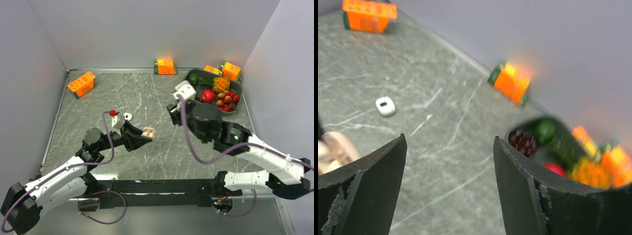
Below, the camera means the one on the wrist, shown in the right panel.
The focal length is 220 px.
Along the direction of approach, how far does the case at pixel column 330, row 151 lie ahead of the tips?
1.3 in

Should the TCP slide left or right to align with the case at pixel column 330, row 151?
left

